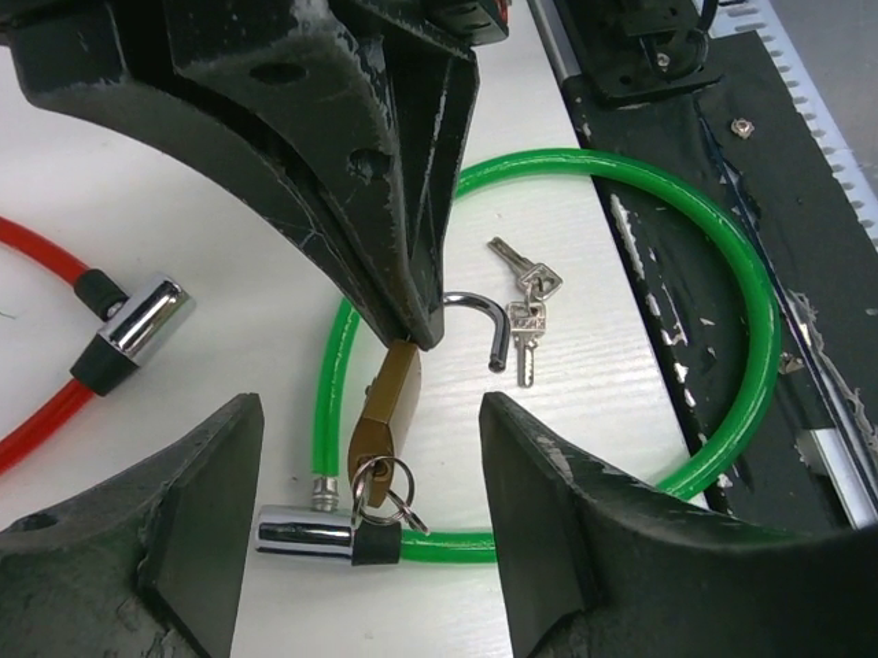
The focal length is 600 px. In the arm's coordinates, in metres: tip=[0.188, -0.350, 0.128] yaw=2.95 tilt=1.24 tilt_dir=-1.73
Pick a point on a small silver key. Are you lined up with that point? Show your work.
Small silver key: at (538, 281)
Spot straight below the gripper: (372, 404)
Gap right in the picture ≈ 0.068 m
Gap up in the picture ≈ 0.086 m
Picture right, in the arm's axes = (cos(yaw), sin(yaw)) = (cos(2.95), sin(2.95)) = (-0.982, 0.190)
Picture up, in the arm's axes = (-sin(yaw), cos(yaw)) = (-0.190, -0.982)
Move = gap right × picture right + gap up × picture up = 0.068 × (-0.982, 0.190) + 0.086 × (-0.190, -0.982) = (-0.083, -0.072) m
New position = tip + move = (0.188, -0.350) + (-0.083, -0.072) = (0.105, -0.422) m
Length of the move = √((-0.083)² + (-0.072)²) = 0.110 m
Lined up (within 0.02 m)? 0.110 ≥ 0.02, so no
